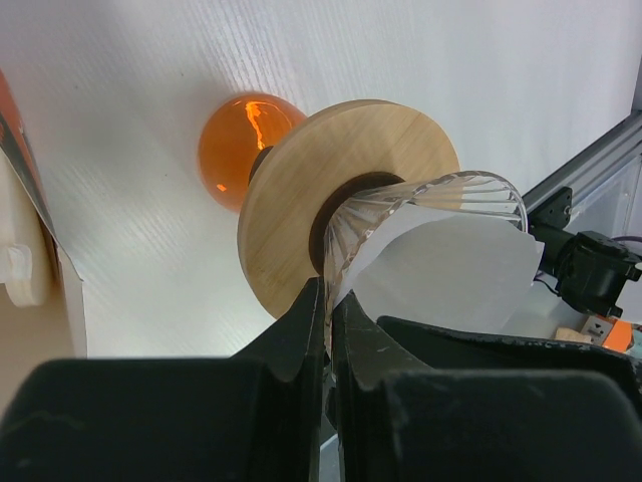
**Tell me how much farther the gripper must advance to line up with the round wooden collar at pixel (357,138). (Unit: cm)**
Around 5 cm to go.

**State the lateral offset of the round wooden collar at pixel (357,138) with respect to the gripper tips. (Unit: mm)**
From here, 11 mm to the right.

